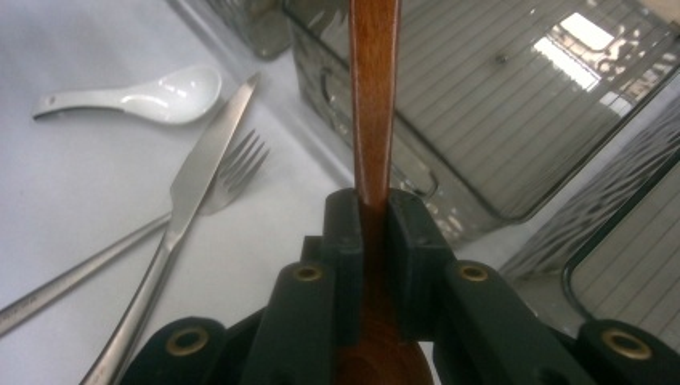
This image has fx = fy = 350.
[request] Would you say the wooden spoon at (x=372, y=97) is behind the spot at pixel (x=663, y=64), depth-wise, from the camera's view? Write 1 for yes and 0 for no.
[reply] 0
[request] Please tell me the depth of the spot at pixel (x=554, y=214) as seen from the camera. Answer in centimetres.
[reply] 21.7 centimetres.
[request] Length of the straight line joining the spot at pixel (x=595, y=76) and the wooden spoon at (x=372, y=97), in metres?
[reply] 0.253 metres.
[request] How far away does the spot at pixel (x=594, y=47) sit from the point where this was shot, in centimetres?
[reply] 25.7 centimetres.
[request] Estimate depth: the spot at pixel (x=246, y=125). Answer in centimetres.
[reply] 23.5 centimetres.
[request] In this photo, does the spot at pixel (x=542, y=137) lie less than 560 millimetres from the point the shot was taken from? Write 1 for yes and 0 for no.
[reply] 1
